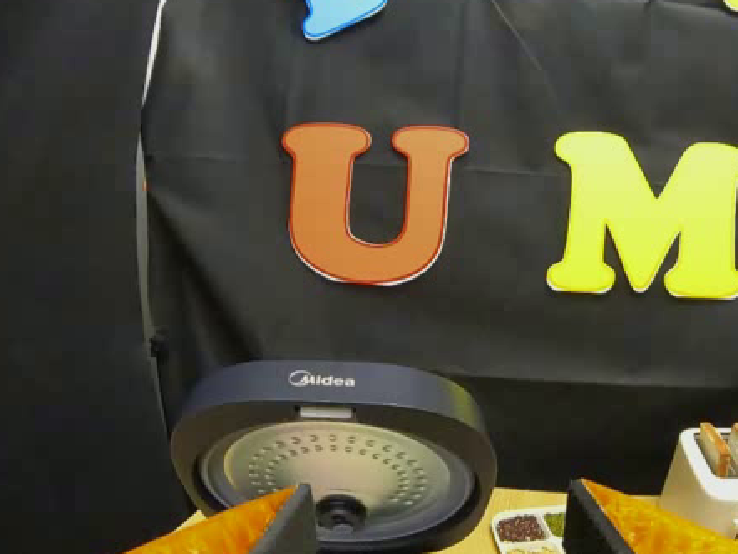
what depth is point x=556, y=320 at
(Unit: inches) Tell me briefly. The depth of point x=556, y=320 is 31.2 inches.
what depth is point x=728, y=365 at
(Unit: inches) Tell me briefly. The depth of point x=728, y=365 is 27.9 inches.
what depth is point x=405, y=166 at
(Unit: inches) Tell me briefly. The depth of point x=405, y=166 is 33.0 inches.
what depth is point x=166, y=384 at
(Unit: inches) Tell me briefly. The depth of point x=166, y=384 is 38.3 inches.
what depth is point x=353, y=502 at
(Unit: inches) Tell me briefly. The depth of point x=353, y=502 is 14.8 inches.
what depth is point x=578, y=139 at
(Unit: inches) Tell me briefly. The depth of point x=578, y=139 is 29.9 inches.
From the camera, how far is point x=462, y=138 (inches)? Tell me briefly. In camera coordinates, point x=462, y=138 has a depth of 31.8 inches.
